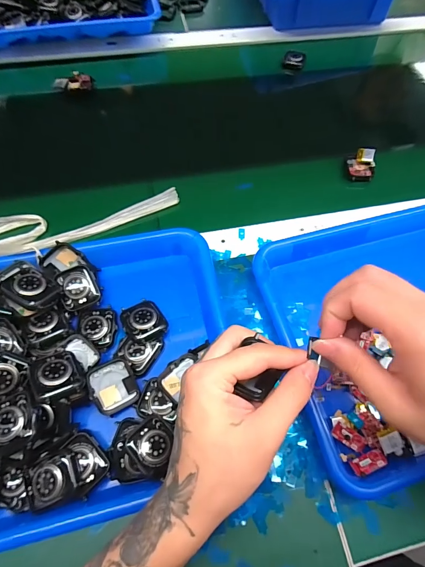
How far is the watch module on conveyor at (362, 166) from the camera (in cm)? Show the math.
Edge pixels: (361, 147), (361, 181)
Real span: about 4.7 cm
Span in the image = 181 - 147 = 34 px
Focal length: about 320 px
Depth = focal length * real span / span in the image = 320 * 4.7 / 34 = 44.2 cm
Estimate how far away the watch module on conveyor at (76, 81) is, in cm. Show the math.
Edge pixels: (53, 82), (94, 81)
Real span: about 6.3 cm
Span in the image = sqrt((94 - 53)^2 + (82 - 81)^2) = 41 px
Depth = focal length * real span / span in the image = 320 * 6.3 / 41 = 49.2 cm
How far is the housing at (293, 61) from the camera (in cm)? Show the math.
Edge pixels: (281, 61), (305, 61)
Real span: about 4.1 cm
Span in the image = 305 - 281 = 24 px
Depth = focal length * real span / span in the image = 320 * 4.1 / 24 = 54.7 cm
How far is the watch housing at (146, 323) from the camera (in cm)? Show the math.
Edge pixels: (124, 331), (162, 314)
Real span: about 4.1 cm
Span in the image = sqrt((162 - 124)^2 + (331 - 314)^2) = 42 px
Depth = focal length * real span / span in the image = 320 * 4.1 / 42 = 31.2 cm
